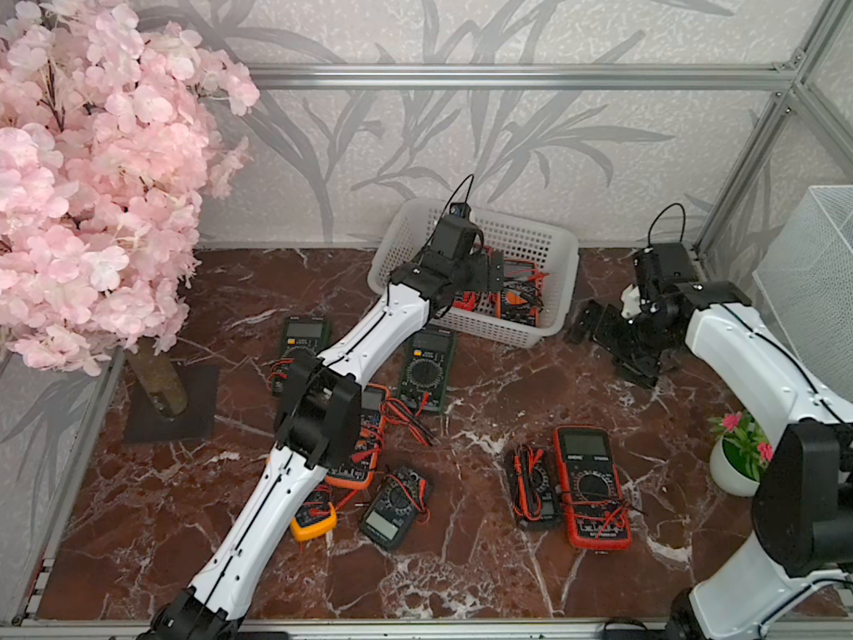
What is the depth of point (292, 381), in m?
0.70
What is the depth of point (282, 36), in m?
0.93
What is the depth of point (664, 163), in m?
1.13
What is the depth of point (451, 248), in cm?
85.7
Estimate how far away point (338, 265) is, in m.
1.22
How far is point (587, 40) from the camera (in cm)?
94.3
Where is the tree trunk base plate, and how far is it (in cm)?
(198, 416), 97.7 cm
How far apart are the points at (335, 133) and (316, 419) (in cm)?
57.2
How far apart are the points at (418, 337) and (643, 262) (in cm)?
43.3
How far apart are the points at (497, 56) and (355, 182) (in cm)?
35.7
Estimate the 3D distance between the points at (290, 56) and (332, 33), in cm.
8.2
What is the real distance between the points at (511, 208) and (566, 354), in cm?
33.1
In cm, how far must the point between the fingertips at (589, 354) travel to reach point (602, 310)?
10.6
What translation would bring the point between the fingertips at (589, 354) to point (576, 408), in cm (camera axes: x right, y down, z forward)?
0.7, 9.9, 8.8
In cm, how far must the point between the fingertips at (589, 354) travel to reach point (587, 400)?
13.5
